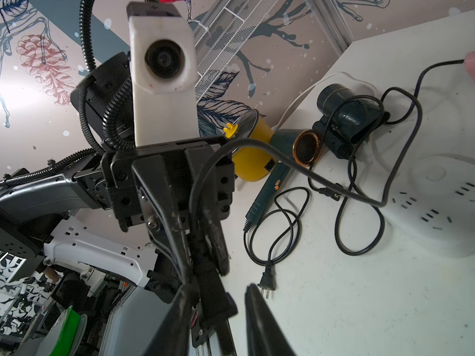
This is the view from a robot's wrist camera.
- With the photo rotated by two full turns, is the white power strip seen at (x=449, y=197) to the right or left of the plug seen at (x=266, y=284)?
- Right
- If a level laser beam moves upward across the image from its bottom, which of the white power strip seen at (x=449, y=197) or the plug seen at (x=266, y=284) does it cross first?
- The plug
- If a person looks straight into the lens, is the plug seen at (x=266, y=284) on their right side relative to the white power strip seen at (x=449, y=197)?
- Yes
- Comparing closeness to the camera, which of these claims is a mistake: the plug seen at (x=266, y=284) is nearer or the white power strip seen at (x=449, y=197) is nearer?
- The plug is nearer
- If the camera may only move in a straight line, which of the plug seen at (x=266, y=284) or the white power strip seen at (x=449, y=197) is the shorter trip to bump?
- The white power strip
